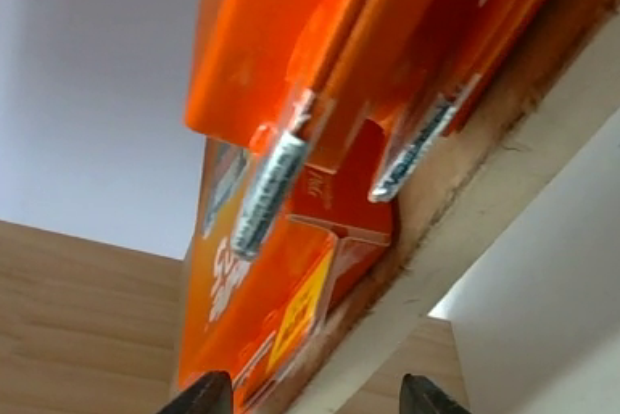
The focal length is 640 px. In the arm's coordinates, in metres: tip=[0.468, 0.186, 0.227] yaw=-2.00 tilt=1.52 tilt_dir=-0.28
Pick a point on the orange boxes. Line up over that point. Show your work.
Orange boxes: pixel (264, 285)
Going straight down, the gripper lands at: (304, 379)
Gap right in the image ≈ 0.008 m, ignoring height (the point only appears left of the landing spot because of the viewpoint)
Gap up in the image ≈ 0.019 m
Image right, in the arm's axes = (cos(yaw), sin(yaw)) = (cos(-2.00), sin(-2.00)) = (-0.416, -0.909)
Image up, in the arm's axes = (-sin(yaw), cos(yaw)) = (0.909, -0.416)
Move = gap right · image right + gap up · image up = 0.008 · (-0.416, -0.909) + 0.019 · (0.909, -0.416) = (0.014, -0.015) m
Target = tip + move = (0.468, 0.186) + (0.014, -0.015) = (0.482, 0.171) m
Distance to move = √(0.014² + (-0.015)²) = 0.021 m
Lined up before moving (within 0.02 m)? 0.021 ≥ 0.02, so no
